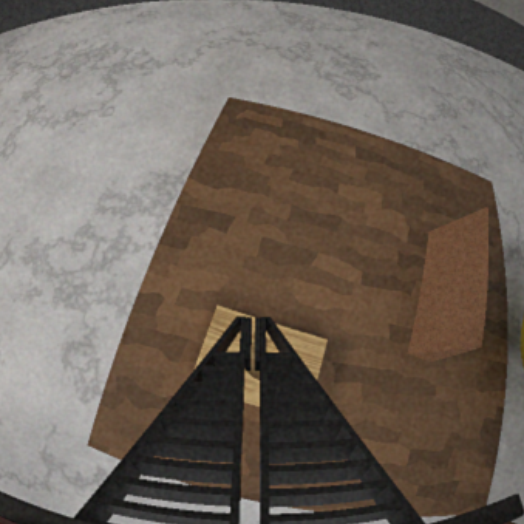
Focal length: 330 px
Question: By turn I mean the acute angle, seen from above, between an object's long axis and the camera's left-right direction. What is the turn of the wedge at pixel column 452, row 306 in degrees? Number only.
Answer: 69

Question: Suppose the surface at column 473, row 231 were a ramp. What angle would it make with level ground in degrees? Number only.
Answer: 70

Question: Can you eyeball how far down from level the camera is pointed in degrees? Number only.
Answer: 66

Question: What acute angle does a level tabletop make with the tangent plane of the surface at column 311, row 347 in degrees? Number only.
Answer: 0

